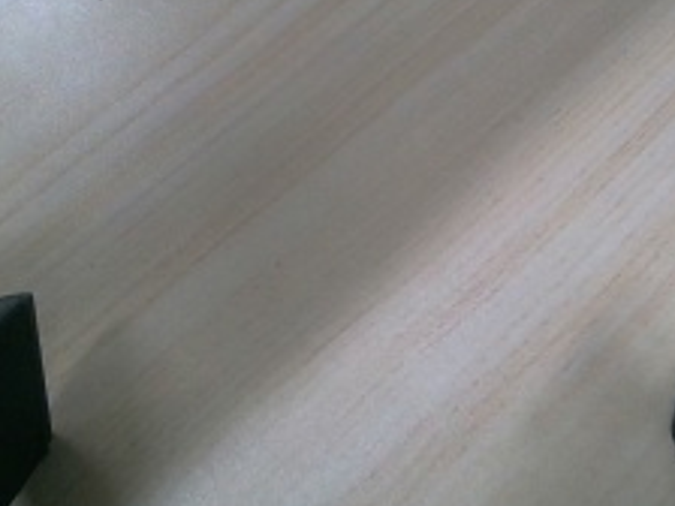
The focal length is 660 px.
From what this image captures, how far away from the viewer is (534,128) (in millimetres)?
127

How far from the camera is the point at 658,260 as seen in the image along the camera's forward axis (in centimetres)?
11.4

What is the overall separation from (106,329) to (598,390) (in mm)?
78

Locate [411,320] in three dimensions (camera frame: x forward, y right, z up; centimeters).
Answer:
(10.6, 1.2, -1.1)

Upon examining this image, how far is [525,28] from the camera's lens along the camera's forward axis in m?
0.141

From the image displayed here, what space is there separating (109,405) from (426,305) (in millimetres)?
52

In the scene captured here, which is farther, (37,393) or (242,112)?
(242,112)

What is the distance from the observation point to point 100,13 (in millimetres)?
137

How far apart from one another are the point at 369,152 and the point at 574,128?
40 mm

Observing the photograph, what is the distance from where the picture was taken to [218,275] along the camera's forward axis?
108mm

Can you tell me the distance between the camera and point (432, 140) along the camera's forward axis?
0.124 metres

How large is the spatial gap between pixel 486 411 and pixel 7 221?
0.086 metres

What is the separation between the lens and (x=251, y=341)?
0.338 feet

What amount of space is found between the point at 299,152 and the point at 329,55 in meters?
0.025

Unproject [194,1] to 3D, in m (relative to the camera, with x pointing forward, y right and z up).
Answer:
(0.140, -0.031, 0.054)

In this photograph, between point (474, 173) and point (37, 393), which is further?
point (474, 173)

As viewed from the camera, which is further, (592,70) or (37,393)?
(592,70)

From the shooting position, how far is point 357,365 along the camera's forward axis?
0.336ft

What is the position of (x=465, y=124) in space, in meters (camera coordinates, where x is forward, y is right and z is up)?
(0.126, 0.024, 0.024)

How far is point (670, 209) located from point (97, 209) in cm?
10.1

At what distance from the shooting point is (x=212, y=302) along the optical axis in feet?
0.346
